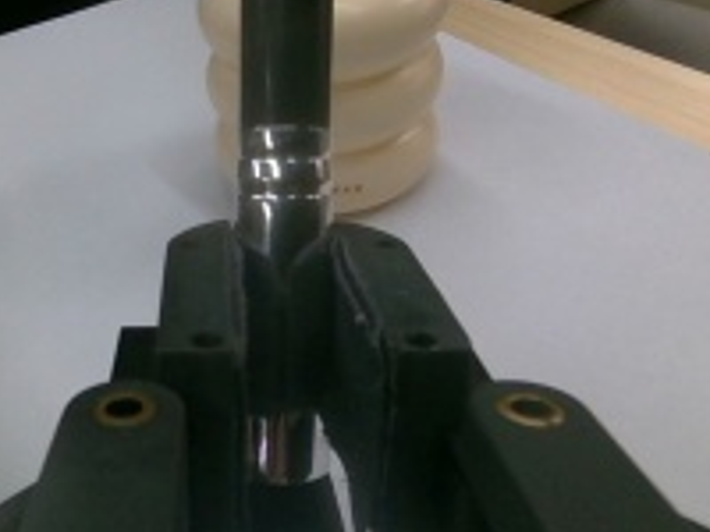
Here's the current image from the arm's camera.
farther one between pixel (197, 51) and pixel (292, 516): Pixel (197, 51).
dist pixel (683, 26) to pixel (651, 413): 138.2 cm.
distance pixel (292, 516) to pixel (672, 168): 32.1 cm.
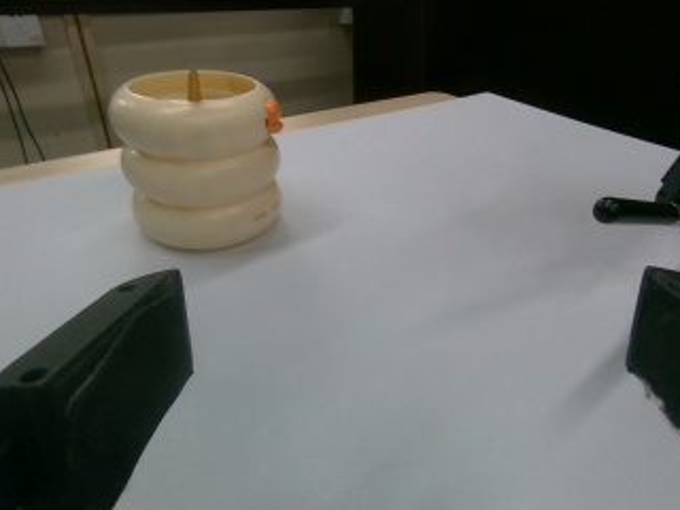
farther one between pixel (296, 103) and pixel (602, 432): Pixel (296, 103).
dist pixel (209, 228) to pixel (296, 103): 167.2 cm.
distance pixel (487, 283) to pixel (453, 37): 131.1 cm.
